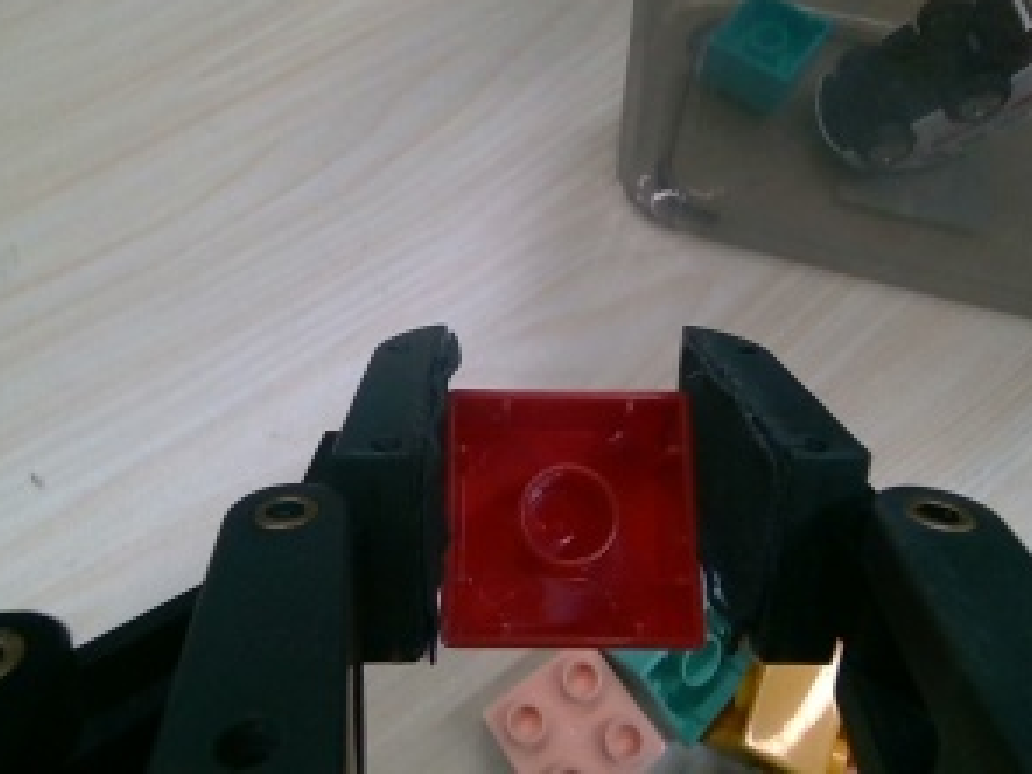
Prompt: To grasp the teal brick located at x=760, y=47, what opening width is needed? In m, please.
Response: 0.031 m.

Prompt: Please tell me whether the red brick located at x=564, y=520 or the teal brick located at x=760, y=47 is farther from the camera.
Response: The teal brick.

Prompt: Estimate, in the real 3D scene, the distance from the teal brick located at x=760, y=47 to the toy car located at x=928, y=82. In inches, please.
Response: 2.2 in.

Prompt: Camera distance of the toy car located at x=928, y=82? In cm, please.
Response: 24.4 cm.

